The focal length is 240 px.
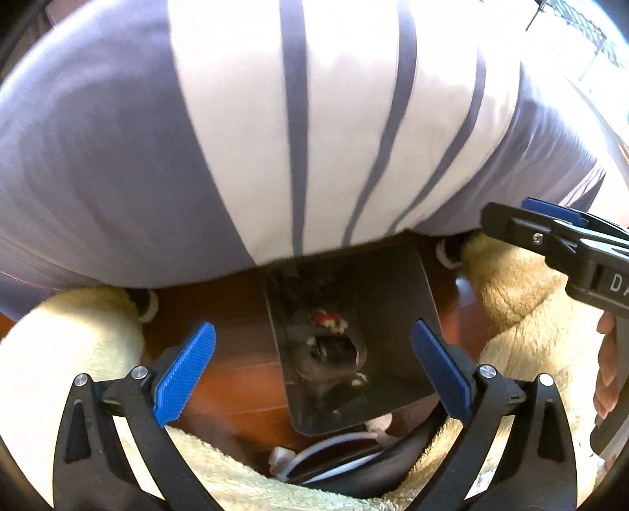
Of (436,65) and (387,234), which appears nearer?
(436,65)

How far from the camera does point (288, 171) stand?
0.427 feet

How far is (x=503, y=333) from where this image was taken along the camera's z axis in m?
0.266

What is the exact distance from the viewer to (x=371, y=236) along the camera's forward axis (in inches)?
10.44

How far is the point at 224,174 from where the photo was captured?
0.118m

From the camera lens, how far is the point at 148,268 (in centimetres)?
19.2

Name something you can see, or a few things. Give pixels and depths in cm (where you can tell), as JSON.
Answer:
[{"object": "dark bin", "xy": [389, 315]}, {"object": "fuzzy trash", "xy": [328, 319], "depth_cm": 43.9}]

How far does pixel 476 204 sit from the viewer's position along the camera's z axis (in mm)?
222

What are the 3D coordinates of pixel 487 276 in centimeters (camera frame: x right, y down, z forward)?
(32.4, 4.4, 37.3)

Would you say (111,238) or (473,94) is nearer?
(473,94)

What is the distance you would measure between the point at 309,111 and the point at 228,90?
0.038 m

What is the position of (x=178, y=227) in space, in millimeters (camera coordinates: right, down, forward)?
(-95, -18, 147)

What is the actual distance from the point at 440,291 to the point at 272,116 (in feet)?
1.815

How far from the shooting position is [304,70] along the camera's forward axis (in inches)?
3.11

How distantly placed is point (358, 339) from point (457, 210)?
0.298 meters

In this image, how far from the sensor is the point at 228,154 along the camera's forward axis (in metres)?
0.107

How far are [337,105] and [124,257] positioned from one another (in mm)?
198

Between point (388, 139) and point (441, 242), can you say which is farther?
point (441, 242)
